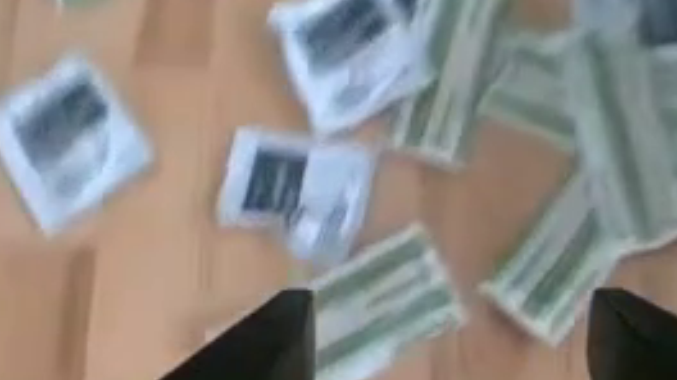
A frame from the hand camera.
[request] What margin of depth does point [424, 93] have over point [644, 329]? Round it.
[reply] 23 centimetres, approximately.
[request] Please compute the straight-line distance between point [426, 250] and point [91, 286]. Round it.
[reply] Roughly 13 centimetres.
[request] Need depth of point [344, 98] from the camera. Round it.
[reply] Somewhere near 32 centimetres.
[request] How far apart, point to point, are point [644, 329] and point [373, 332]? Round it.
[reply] approx 21 centimetres
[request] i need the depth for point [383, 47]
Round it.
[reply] Maybe 32 centimetres.
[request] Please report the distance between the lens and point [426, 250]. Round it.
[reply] 30 centimetres or so.
